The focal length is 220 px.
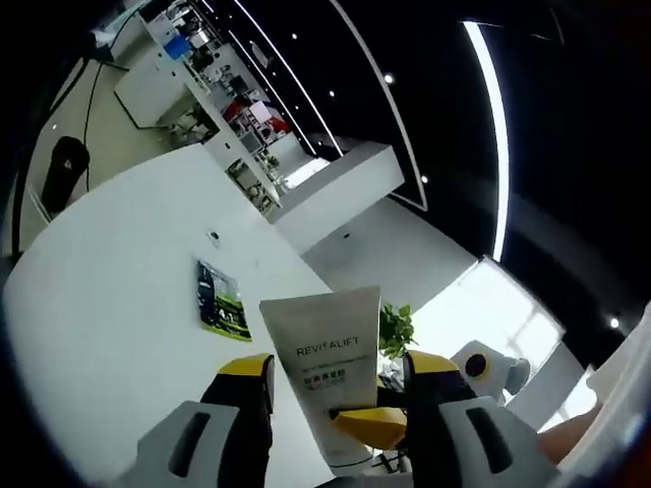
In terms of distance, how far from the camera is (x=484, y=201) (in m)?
2.218

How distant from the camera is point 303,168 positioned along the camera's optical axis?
495.3 centimetres

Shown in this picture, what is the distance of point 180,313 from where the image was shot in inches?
9.27

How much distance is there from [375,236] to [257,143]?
274.3 centimetres

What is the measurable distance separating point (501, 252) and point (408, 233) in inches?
66.02

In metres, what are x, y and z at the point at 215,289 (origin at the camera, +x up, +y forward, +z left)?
(-0.058, 0.347, 0.222)

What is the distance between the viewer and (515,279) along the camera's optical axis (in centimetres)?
216.7

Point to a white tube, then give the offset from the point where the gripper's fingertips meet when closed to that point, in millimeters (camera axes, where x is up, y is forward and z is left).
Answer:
(323,368), offset (-5, -27, 3)

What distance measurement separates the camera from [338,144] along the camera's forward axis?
175.64 inches

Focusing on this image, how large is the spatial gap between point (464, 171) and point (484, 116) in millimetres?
895

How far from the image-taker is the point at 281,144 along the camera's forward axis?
15.696 feet

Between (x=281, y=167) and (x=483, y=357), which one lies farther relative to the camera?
(x=281, y=167)

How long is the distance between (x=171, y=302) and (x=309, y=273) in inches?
41.56

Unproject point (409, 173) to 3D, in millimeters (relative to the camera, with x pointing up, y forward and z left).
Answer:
(1382, 3203, -1207)

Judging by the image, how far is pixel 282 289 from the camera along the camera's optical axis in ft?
2.273

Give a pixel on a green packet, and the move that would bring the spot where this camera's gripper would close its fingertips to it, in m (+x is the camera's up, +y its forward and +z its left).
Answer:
(223, 303), offset (-0.033, 0.222, 0.202)

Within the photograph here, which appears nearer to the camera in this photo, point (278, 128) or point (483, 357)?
point (483, 357)

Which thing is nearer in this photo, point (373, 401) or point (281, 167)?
point (373, 401)

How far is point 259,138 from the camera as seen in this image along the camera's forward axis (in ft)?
11.570
